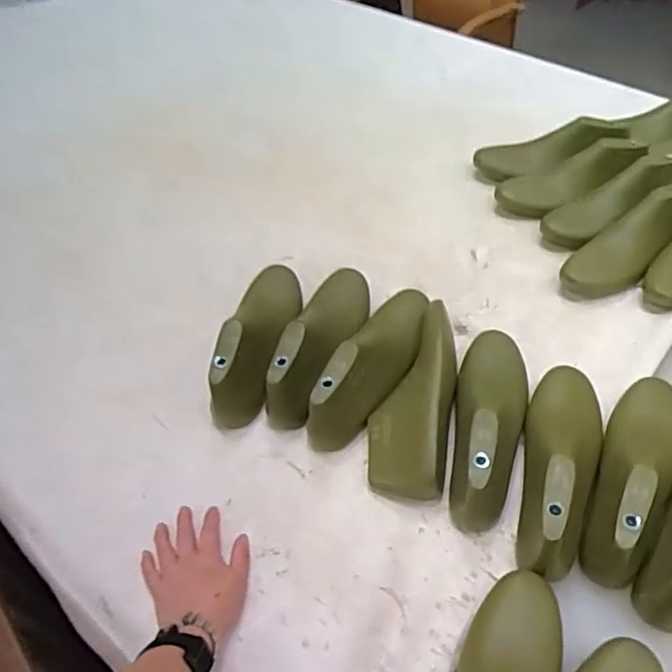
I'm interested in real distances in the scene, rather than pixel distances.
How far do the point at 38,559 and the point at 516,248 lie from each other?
753 millimetres

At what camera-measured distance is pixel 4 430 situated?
75.9cm

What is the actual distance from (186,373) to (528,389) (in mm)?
494

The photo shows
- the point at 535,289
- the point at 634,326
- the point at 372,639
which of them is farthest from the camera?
the point at 535,289

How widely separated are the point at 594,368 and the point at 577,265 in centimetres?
17.7

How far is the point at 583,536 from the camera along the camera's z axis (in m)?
0.588

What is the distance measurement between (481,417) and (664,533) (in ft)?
0.702

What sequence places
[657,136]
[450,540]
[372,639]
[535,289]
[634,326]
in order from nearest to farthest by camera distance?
[372,639] < [450,540] < [634,326] < [535,289] < [657,136]

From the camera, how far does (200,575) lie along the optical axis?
1.924 feet

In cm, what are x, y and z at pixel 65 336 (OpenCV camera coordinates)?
(-33.4, 0.1, 77.0)

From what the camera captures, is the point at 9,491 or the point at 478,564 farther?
the point at 9,491

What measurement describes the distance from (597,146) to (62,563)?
950 mm

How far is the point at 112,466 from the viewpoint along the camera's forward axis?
680mm

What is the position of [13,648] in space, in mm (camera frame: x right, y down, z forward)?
(-315, 307, 596)

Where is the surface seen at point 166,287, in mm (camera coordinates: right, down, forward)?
(-242, -69, 885)

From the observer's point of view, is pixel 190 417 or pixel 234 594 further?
pixel 190 417

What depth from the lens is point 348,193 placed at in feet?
3.553

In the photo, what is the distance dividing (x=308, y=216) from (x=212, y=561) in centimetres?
61.0

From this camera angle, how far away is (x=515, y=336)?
31.34 inches

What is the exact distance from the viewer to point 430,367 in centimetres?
68.5

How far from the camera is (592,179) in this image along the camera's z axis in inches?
37.80

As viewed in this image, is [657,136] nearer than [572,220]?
No

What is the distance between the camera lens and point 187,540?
0.621 metres
